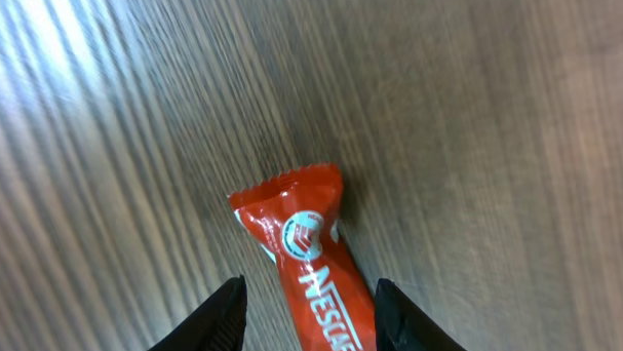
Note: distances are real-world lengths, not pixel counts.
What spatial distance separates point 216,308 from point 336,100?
0.071 metres

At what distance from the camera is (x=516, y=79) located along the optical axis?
108mm

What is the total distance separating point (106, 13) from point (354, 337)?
13.0 centimetres

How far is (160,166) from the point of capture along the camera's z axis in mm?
113

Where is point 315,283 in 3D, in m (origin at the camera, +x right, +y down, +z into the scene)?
(0.001, 0.033, 0.102)

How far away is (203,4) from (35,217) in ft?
0.309

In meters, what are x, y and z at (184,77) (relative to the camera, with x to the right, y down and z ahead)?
(-0.041, -0.032, 0.107)

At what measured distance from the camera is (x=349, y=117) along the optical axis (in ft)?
0.360

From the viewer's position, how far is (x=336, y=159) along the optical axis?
11.2cm

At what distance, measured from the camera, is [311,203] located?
3.76 inches

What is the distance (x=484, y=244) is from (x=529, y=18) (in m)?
0.076

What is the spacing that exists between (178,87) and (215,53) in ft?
0.054

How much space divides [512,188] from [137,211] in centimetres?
13.1

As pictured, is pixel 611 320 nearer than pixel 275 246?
No

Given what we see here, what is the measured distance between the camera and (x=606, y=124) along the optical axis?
0.363ft

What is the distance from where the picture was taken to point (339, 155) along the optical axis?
11.2 centimetres

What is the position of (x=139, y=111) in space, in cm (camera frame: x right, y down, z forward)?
(-5.7, -2.1, 10.9)

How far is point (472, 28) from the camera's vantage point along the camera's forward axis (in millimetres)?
105

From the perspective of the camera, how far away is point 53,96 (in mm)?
108
